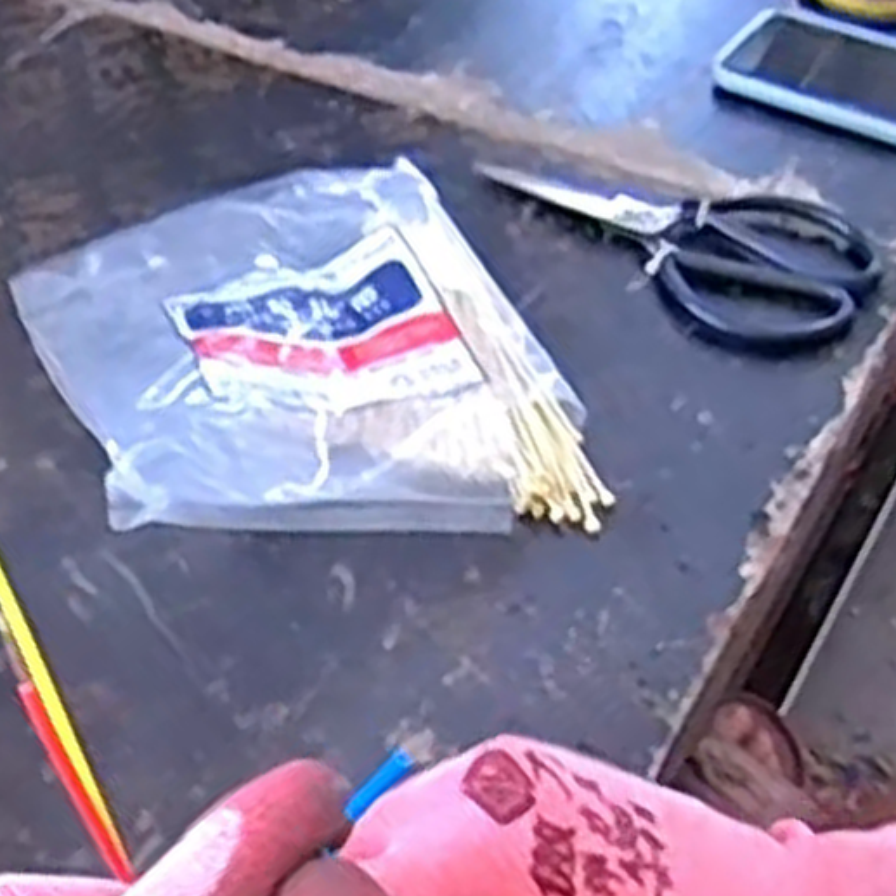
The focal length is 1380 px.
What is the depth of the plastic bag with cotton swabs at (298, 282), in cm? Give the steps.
Edges: (35, 354), (550, 354)
Real span ≈ 21.9 cm
Apparent span = 550 - 35 = 515 px
Depth = focal length × real span / apparent span = 1380 × 21.9 / 515 = 58.7 cm
